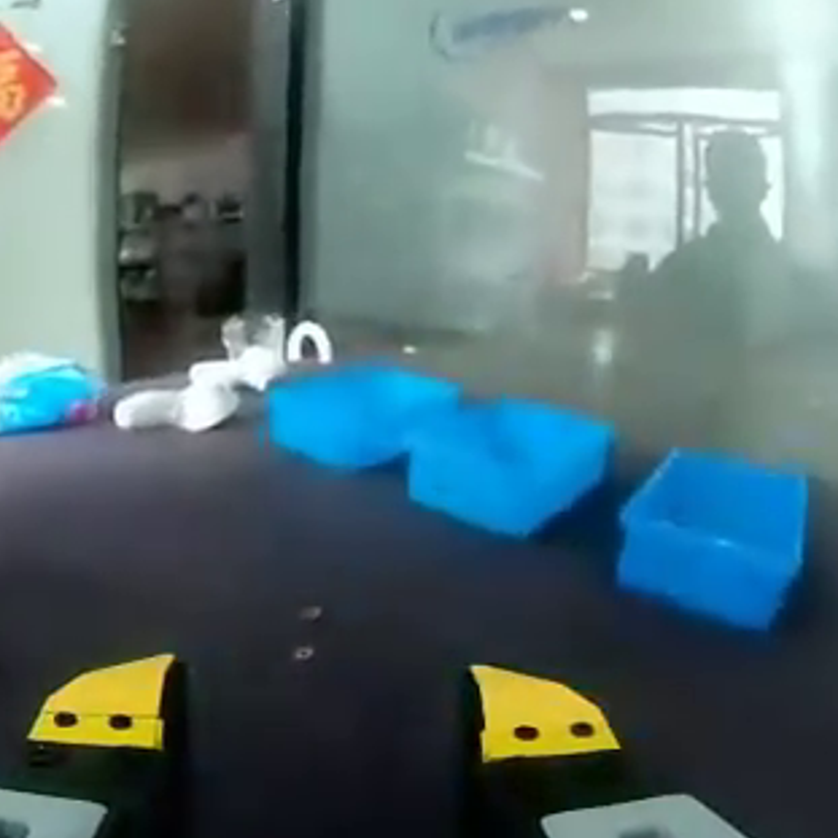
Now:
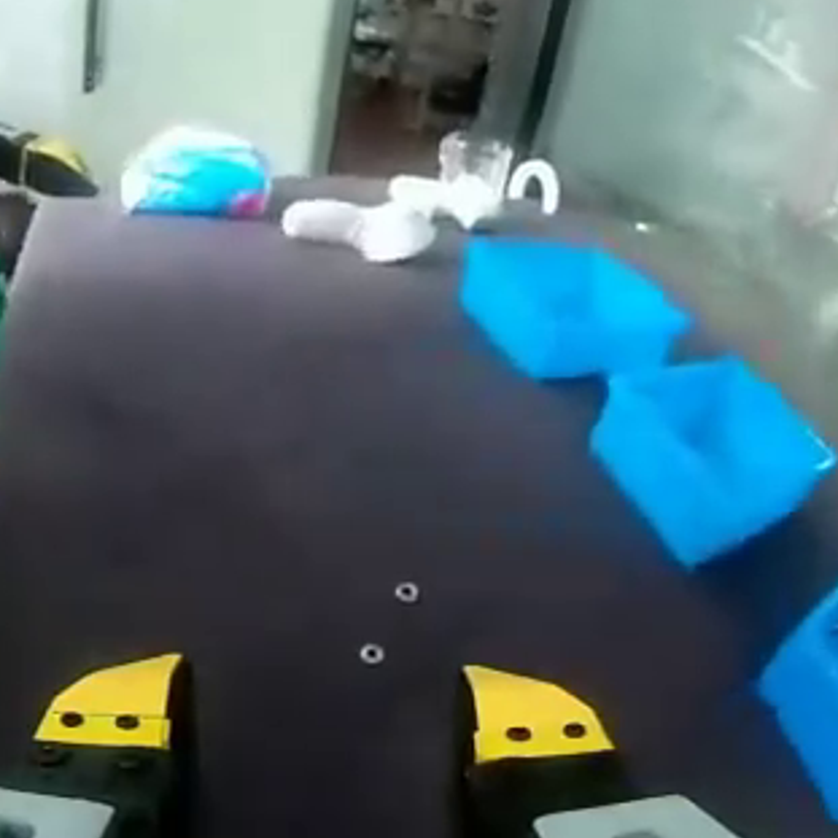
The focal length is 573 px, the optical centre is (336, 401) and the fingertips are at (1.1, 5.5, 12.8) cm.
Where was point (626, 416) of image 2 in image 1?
[437, 460]
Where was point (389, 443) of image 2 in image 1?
[255, 537]
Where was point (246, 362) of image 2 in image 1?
[125, 515]
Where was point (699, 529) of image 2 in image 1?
[524, 510]
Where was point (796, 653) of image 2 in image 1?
[635, 537]
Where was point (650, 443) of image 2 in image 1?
[465, 468]
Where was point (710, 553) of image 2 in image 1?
[540, 521]
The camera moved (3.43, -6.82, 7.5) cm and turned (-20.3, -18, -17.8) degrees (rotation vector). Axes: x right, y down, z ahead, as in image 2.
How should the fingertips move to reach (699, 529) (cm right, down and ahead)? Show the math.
In image 1: (524, 510)
Lens distortion: too large to triangulate
Depth by eye ≈ 25.6 cm
Right of the camera ≈ 19.4 cm
Down from the camera ≈ 6.8 cm
From the fingertips = (right, down, depth) - fingertips = (19.4, 6.8, 25.6) - (1.1, 5.5, 12.8) = (18.3, 1.3, 12.8) cm
If I closed now, would that point be between the fingertips? no
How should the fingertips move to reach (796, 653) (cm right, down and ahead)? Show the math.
In image 1: (635, 537)
Lens distortion: too large to triangulate
Depth by eye ≈ 18.5 cm
Right of the camera ≈ 21.7 cm
Down from the camera ≈ 11.9 cm
From the fingertips = (right, down, depth) - fingertips = (21.7, 11.9, 18.5) - (1.1, 5.5, 12.8) = (20.6, 6.4, 5.7) cm
If I closed now, would that point be between the fingertips? no
